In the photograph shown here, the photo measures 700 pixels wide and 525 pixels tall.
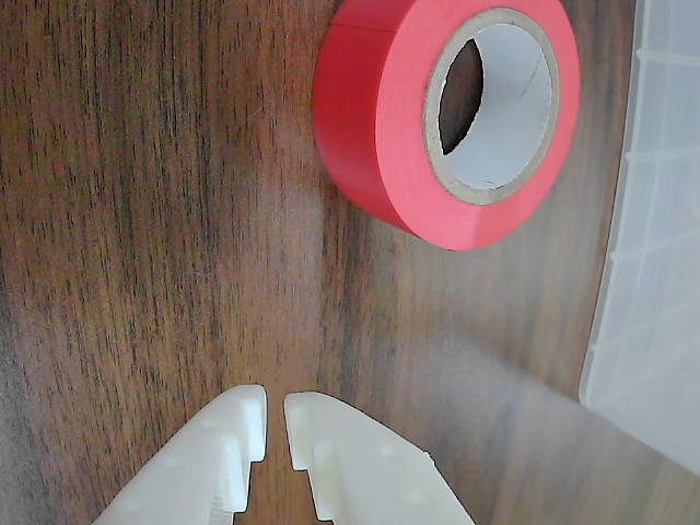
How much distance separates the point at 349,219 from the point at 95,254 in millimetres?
84

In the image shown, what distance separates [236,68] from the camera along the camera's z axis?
13.3 cm

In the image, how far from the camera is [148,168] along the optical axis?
0.131 metres

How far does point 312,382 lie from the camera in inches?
7.37

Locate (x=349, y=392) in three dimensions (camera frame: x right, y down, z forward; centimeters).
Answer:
(0.4, 5.9, 19.9)

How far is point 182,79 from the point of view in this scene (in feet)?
0.415

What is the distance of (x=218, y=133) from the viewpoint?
0.138 metres

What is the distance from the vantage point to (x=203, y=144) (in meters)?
0.137

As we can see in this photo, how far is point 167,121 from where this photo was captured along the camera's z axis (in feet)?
0.424

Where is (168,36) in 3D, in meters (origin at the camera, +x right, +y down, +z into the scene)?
(-0.047, -0.058, 0.120)

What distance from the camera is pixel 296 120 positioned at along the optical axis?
0.487 feet

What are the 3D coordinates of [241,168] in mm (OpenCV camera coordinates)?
(-29, -24, 145)

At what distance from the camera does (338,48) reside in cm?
13.4
